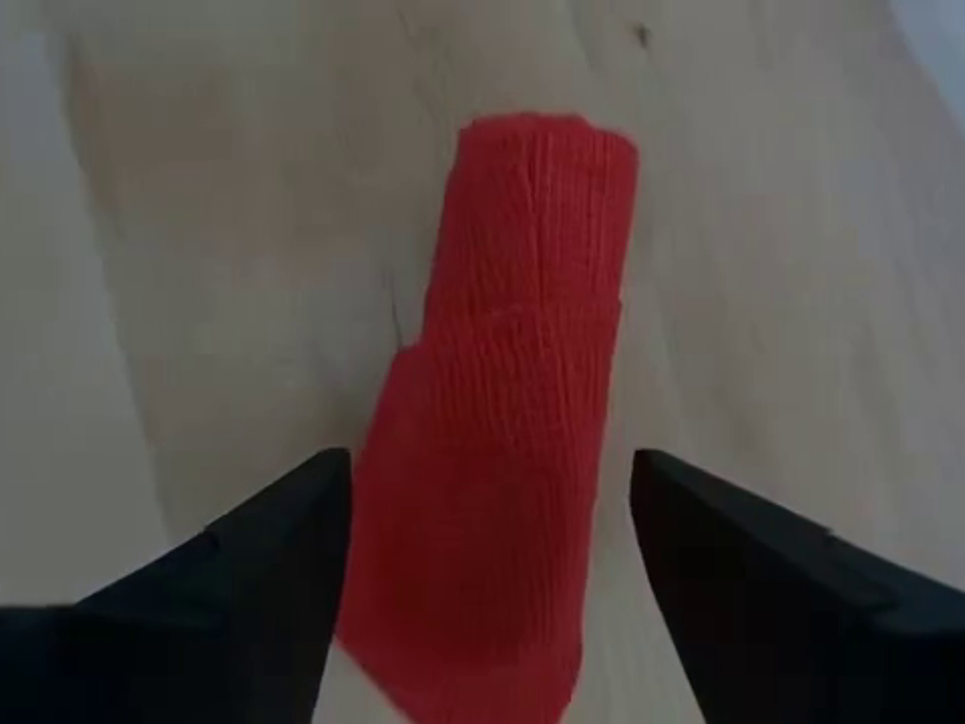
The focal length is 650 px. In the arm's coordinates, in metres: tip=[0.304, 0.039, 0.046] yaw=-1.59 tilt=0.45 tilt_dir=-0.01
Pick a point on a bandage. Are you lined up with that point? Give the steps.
Bandage: at (507, 421)
Going straight down, the gripper lands at: (490, 472)
Error right in the picture ≈ 0.003 m
Error up in the picture ≈ 0.009 m
Picture right, in the arm's axes = (cos(yaw), sin(yaw)) = (cos(-1.59), sin(-1.59)) = (-0.019, -1.000)
Picture up, in the arm's axes = (-sin(yaw), cos(yaw)) = (1.000, -0.019)
Move = error right × picture right + error up × picture up = 0.003 × (-0.019, -1.000) + 0.009 × (1.000, -0.019) = (0.009, -0.003) m
Goal = tip + move = (0.304, 0.039) + (0.009, -0.003) = (0.313, 0.036) m
Length of the move = √(0.009² + (-0.003)²) = 0.009 m
Lined up (within 0.02 m)? 0.009 < 0.02, so yes
